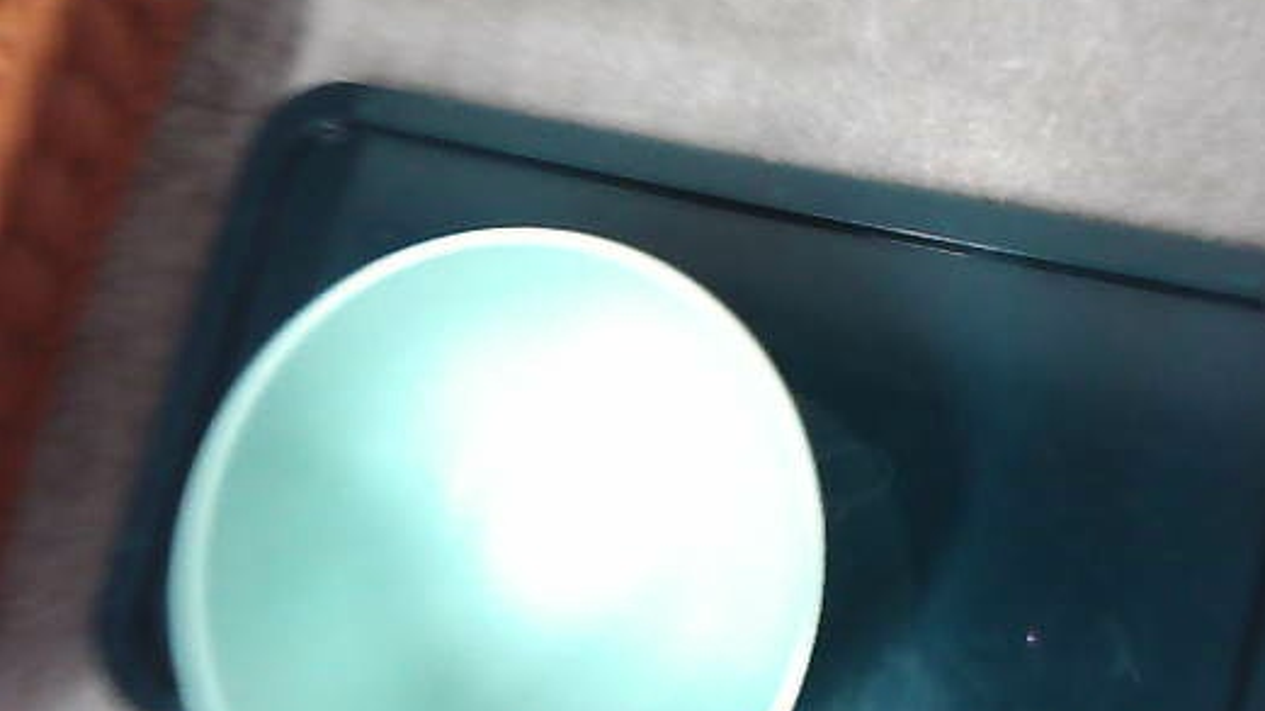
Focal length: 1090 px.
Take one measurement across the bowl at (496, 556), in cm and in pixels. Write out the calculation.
Physical size: about 12.0 cm
Edge pixels: (182, 502), (817, 632)
Size in pixels = sqrt((817 - 182)^2 + (632 - 502)^2) = 648 px
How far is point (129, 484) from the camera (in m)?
0.279
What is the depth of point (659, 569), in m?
0.241
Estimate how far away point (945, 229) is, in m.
0.233
